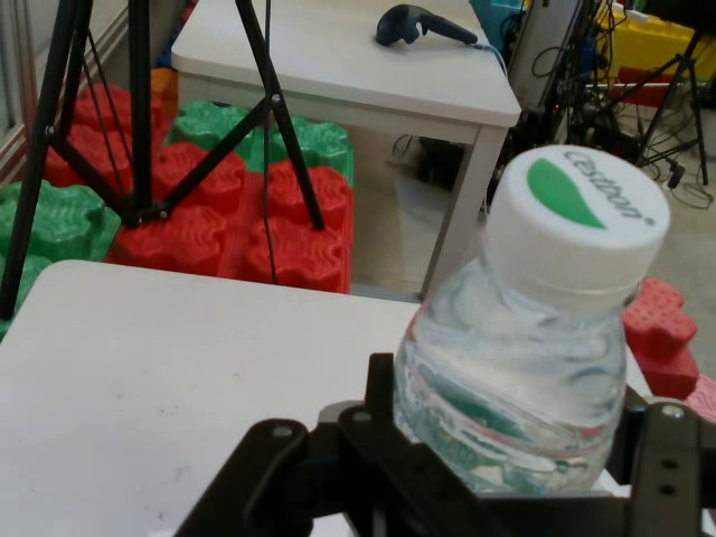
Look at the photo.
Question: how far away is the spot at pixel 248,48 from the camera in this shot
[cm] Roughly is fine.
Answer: About 116 centimetres.

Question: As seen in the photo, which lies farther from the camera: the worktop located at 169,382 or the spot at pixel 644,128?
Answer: The spot at pixel 644,128.

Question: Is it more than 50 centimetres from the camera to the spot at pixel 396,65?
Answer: Yes.

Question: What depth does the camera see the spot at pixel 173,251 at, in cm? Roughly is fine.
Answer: About 80 centimetres.

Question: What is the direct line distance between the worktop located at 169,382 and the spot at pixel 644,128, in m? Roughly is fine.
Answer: About 2.45 metres.

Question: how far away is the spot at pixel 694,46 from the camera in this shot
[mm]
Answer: About 2095 millimetres.

